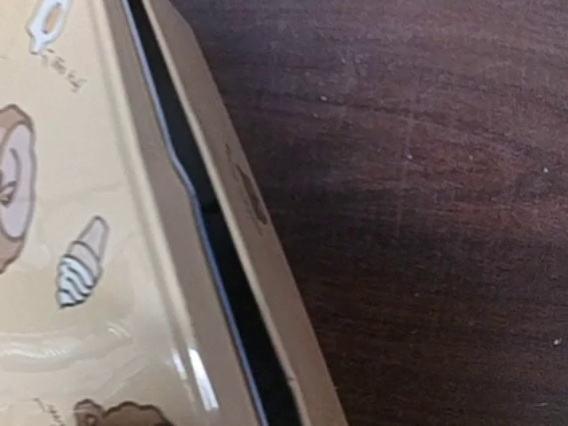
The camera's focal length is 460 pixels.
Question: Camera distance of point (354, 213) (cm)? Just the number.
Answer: 14.7

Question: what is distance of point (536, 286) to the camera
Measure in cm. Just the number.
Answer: 12.9

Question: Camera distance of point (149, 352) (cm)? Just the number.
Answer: 8.8

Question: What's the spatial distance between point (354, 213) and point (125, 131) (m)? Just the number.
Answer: 0.079

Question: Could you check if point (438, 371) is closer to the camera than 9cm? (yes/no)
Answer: No

